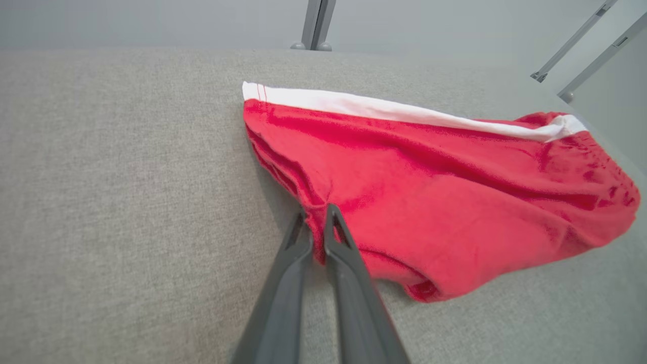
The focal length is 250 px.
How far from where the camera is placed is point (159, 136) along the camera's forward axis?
172 mm

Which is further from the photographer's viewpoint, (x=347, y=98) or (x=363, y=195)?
(x=347, y=98)

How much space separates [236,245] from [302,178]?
2.05 inches

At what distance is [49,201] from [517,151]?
0.343m

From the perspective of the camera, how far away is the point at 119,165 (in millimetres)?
151

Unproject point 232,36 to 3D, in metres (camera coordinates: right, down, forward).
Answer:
(-0.187, -0.293, 0.511)

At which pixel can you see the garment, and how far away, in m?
(429, 187), 0.175 m

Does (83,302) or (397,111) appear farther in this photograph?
(397,111)

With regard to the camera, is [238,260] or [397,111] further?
[397,111]

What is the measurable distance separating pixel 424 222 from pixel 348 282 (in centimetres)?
10.1

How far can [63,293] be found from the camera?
0.108 meters

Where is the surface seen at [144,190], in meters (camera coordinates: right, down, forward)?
(-0.105, 0.008, 0.145)

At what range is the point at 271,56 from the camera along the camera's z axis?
285 millimetres

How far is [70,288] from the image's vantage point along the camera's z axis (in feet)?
0.361

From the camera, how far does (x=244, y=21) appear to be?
49.8 centimetres

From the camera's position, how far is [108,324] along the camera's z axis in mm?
107

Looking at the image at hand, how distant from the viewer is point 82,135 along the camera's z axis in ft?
0.521

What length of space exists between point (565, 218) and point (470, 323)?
0.114 metres
